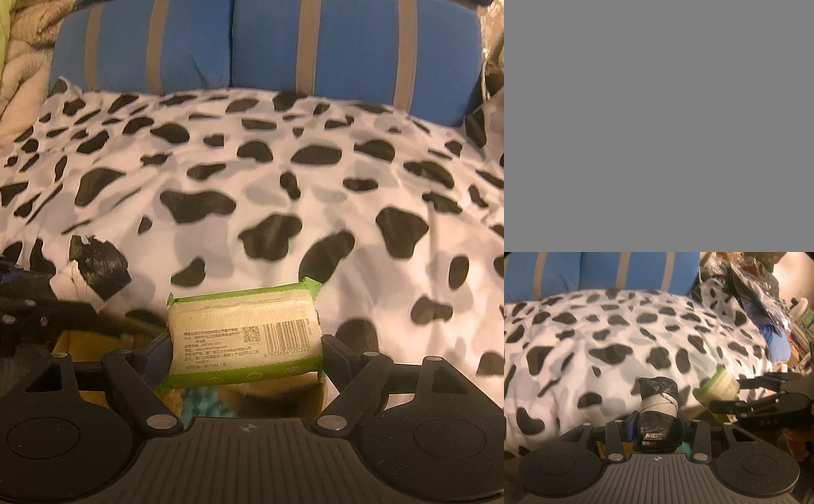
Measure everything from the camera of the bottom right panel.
The spot at pixel (685, 373) — depth?
1. 35.4 cm
2. 320.6 cm
3. 73.8 cm
4. 153.8 cm
1.
Is the camera more than 90 cm away from the spot at pixel (678, 347)?
1. Yes
2. No
2.
What's the z-distance of the spot at pixel (545, 416) from the camera?
1. 44.1 cm
2. 9.6 cm
3. 20.6 cm
4. 4.5 cm
3.
Check: the spot at pixel (682, 280) nearer than 30 cm to camera?
1. Yes
2. No
2.
